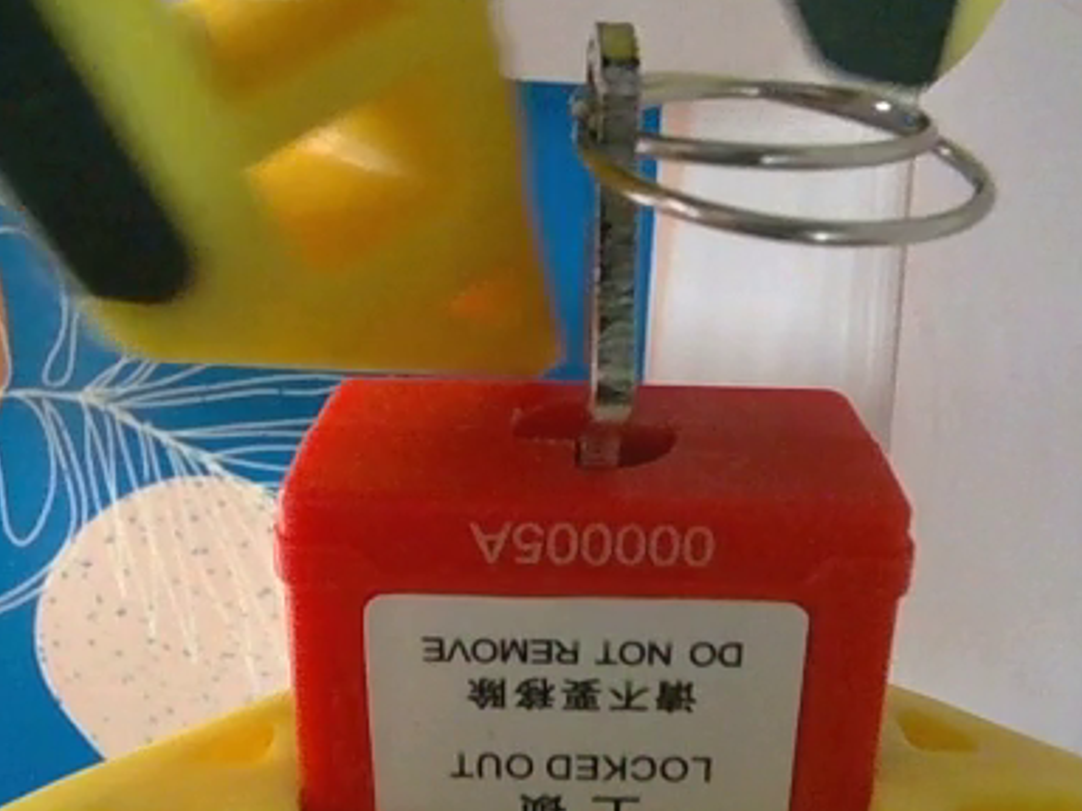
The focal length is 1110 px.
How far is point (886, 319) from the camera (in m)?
0.570
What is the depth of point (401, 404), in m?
0.079
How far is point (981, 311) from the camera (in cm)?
44.6
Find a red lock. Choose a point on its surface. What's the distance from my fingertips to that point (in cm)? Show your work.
Where the fingertips would meet: at (586, 751), depth ≈ 9.4 cm
Red lock: at (595, 691), depth ≈ 6.8 cm
Forward = object depth − fingertip depth = 6.8 − 9.4 = -2.6 cm
Right of the fingertips ≈ 0.0 cm
Down from the fingertips ≈ -1.3 cm
Distance = √(forward² + right² + down²) = √((-2.6)² + 0.0² + (-1.3)²) = 2.9 cm
